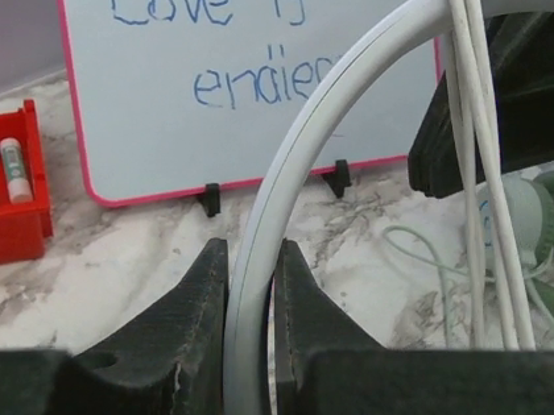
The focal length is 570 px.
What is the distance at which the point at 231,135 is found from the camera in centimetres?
58.7

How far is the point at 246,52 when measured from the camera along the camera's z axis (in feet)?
1.913

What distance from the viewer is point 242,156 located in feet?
1.949

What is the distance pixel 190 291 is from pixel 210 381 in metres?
0.018

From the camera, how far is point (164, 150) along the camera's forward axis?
0.562 m

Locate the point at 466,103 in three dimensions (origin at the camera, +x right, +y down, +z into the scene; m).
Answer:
(0.043, -0.024, 0.128)

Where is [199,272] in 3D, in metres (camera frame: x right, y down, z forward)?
(-0.016, 0.013, 0.118)

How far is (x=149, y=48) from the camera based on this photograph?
0.544 m

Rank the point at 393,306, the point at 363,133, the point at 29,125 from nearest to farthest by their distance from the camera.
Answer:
the point at 29,125 → the point at 393,306 → the point at 363,133

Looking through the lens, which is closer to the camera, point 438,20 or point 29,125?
point 438,20

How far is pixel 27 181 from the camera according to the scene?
1.805 ft

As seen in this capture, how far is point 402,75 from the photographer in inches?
25.97

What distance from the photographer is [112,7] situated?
0.527 m

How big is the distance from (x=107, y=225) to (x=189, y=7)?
0.753 feet

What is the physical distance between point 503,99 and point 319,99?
0.294 feet

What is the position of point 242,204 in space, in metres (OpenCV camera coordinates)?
(-0.037, -0.003, 0.613)

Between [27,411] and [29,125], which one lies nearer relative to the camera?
[27,411]

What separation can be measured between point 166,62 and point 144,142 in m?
0.082

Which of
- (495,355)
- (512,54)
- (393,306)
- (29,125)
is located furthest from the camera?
(393,306)

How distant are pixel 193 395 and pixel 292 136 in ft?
0.197

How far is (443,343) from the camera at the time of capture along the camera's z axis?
548 mm

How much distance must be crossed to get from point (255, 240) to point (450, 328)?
490 mm

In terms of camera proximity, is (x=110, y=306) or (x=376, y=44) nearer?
(x=376, y=44)
